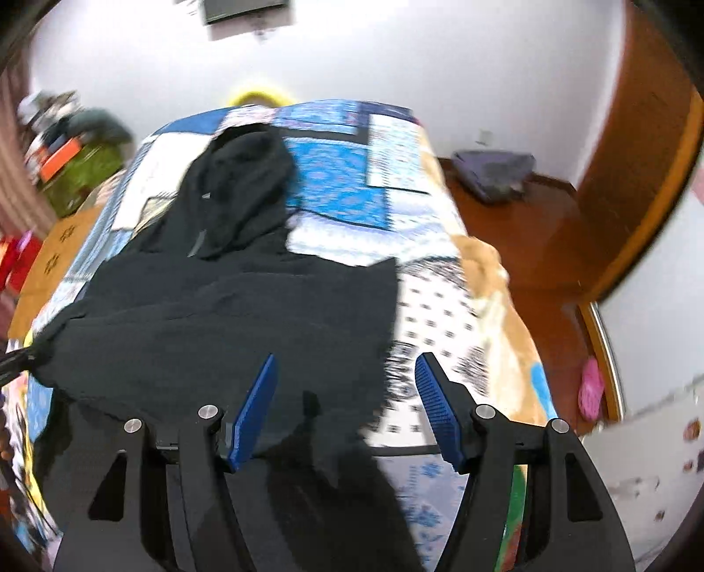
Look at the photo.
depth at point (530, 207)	1.248 metres
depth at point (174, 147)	0.500 metres
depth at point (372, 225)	0.400 metres
